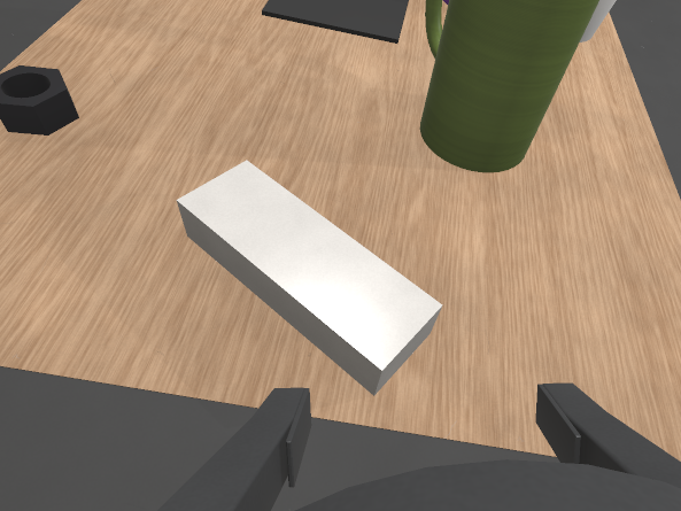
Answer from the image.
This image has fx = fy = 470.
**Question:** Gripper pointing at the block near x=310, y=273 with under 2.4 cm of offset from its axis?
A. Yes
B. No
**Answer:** B

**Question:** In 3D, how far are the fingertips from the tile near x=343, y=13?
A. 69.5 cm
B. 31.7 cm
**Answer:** B

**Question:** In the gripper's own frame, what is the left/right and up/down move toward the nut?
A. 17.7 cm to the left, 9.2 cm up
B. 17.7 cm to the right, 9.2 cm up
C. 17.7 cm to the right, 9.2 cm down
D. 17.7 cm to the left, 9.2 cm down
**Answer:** A

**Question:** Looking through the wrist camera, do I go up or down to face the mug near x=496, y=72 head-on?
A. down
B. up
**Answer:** B

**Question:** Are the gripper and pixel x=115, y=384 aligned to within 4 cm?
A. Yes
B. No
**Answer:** B

